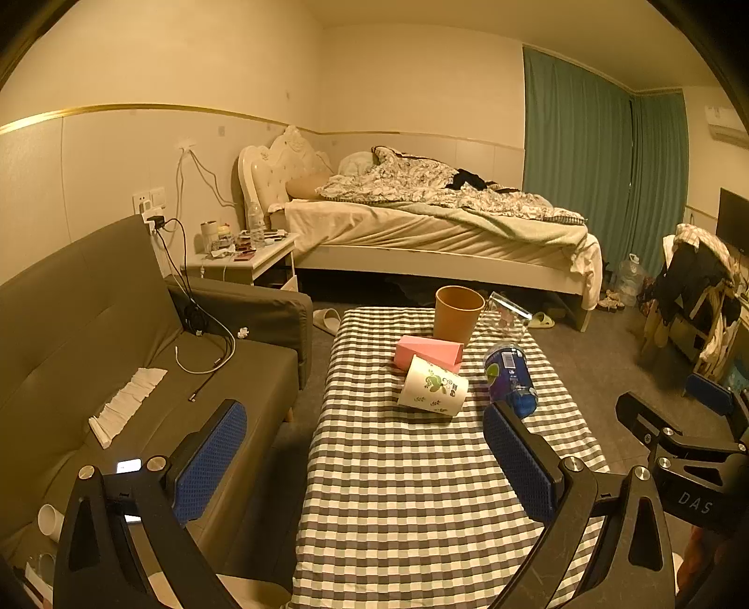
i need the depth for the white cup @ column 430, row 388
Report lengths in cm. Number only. 34.4
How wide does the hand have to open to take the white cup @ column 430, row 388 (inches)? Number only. 2.2
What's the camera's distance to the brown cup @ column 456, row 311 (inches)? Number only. 18.0
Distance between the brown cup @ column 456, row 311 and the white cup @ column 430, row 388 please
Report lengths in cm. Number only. 16.6
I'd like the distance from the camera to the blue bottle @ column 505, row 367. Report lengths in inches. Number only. 14.2
